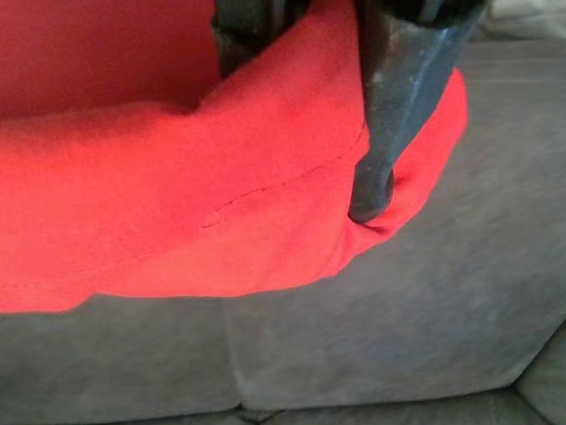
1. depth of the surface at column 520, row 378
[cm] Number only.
59.1
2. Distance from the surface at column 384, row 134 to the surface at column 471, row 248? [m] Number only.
0.372
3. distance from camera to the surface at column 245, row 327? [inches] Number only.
18.0
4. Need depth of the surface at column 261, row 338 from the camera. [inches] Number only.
18.3
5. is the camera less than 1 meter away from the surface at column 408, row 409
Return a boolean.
true
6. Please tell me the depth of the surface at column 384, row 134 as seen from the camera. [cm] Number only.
6.2
